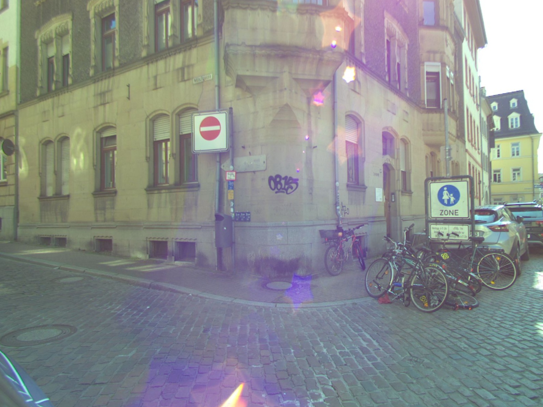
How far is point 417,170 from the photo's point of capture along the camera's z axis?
13.2 meters

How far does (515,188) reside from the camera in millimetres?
38154

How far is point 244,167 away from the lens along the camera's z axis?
7.45m

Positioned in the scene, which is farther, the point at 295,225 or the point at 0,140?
the point at 0,140

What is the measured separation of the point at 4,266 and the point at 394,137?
1183 centimetres

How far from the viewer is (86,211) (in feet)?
34.8

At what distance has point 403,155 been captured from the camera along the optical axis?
12591mm

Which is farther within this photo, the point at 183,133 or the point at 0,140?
the point at 0,140

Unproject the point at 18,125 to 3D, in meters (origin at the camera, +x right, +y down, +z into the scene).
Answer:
(-9.40, -2.84, 13.06)

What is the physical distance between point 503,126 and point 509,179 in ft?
20.3

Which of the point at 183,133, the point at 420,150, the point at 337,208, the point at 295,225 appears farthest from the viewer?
the point at 420,150

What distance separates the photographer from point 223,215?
7266 mm

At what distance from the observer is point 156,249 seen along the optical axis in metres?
9.19

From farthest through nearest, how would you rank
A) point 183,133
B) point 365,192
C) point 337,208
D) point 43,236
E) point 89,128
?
point 43,236 → point 89,128 → point 365,192 → point 183,133 → point 337,208

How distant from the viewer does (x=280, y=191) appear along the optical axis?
283 inches

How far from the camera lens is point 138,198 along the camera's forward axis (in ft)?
30.6

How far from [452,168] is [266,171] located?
15.0m

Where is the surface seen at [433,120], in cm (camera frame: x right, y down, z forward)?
(674, -336, 1391)

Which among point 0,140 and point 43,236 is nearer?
point 43,236

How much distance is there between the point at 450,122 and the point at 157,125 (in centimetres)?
1190

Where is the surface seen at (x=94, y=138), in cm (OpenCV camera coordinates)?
(-538, -192, 1059)

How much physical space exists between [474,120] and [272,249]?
25339mm

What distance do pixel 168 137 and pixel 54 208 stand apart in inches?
211
